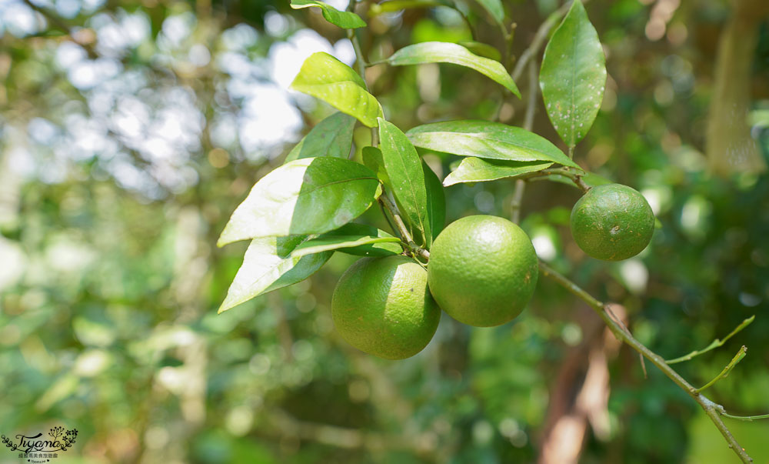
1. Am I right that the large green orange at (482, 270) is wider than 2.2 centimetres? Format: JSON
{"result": true}
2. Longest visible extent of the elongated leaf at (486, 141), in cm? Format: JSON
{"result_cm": 8.5}
